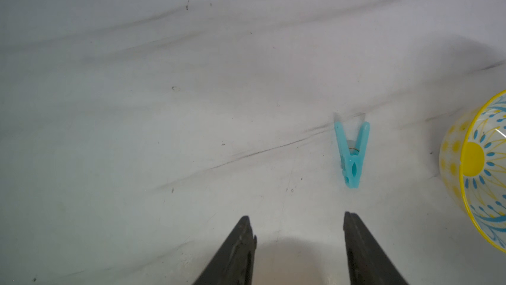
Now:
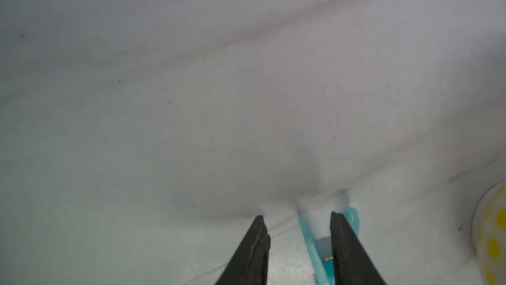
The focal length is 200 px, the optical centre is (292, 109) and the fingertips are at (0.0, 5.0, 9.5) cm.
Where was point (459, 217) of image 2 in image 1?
[431, 146]
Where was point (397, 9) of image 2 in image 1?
[399, 15]
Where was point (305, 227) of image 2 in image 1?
[339, 129]
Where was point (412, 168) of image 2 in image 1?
[403, 108]
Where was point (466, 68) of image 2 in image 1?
[439, 53]
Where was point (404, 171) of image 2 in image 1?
[397, 109]
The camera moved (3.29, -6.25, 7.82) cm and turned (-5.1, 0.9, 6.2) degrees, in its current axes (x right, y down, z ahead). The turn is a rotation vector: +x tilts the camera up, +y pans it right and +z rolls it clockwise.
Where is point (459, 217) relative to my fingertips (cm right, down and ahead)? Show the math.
Same point in image 1: (431, 146)
Lens distortion: small
Without the rotation = (431, 146) rotated by (5.1, -0.9, -6.2) degrees = (427, 113)
Parallax in y = 113 − 217 = -104 px
Pixels from centre = 113 − 109 = 4 px
Depth = (focal length × move down − pixels from centre × move ahead) ÷ parallax = (200 × (-6.25) − 4 × 7.82) ÷ (-104) = (-1250 − 31.28) ÷ (-104) = -1281.28 ÷ (-104) = 12.3 cm
Right of the camera ≈ 10.3 cm
Down from the camera ≈ 6.3 cm
Offset = (right, down, depth) − fingertips = (10.3, 6.3, 12.3) − (0.0, 5.0, 9.5) = (10.3, 1.3, 2.8) cm
Is that point where the fingertips would close? no
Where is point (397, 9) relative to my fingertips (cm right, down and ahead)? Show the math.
Same point in image 1: (399, 15)
Lens distortion: small, but non-square pixels can throw off triangulation
Depth ≈ 11.4 cm
Right of the camera ≈ 6.0 cm
Down from the camera ≈ -5.3 cm
Offset = (right, down, depth) − fingertips = (6.0, -5.3, 11.4) − (0.0, 5.0, 9.5) = (6.0, -10.3, 1.9) cm
Is that point where the fingertips would close? no
